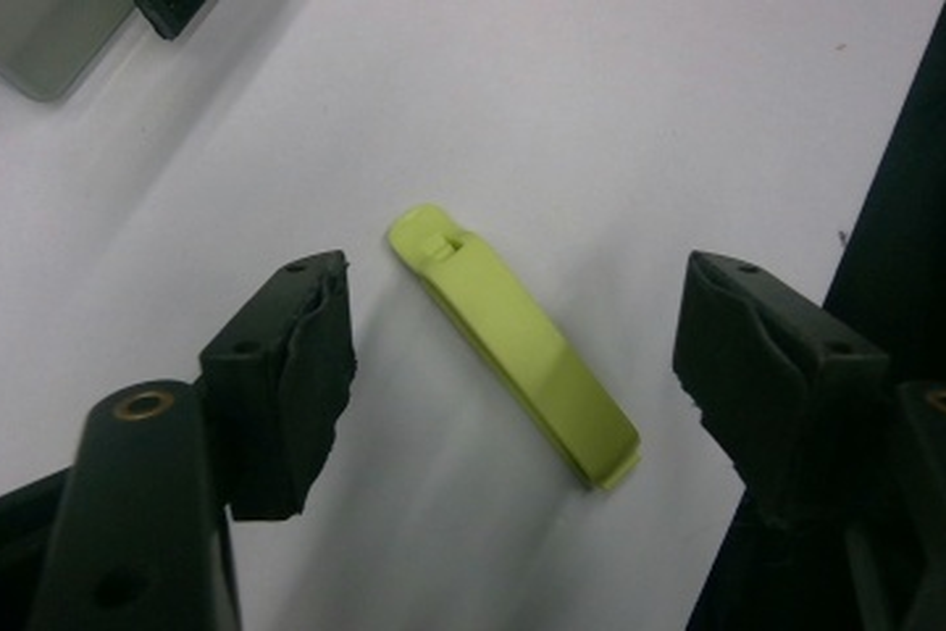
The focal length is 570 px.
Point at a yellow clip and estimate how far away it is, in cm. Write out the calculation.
Pixel: (479, 295)
Endpoints: (412, 211), (625, 471)
Apparent size = √((625 − 412)² + (471 − 211)²) = 336 px
True size ≈ 6.6 cm
Distance from the camera = focal length × true size / apparent size = 570 × 6.6 / 336 = 11.2 cm
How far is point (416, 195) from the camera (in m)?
0.120
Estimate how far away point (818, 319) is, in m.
0.074
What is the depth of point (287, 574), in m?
0.104
